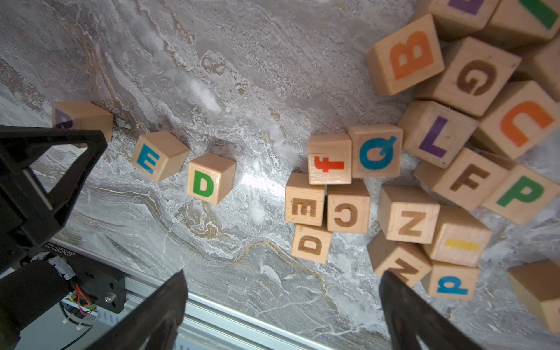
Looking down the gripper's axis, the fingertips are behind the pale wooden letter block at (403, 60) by 63 millimeters.
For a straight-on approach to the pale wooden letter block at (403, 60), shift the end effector 68 millimeters to the right and 91 millimeters up.
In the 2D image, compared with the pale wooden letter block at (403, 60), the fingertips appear lower.
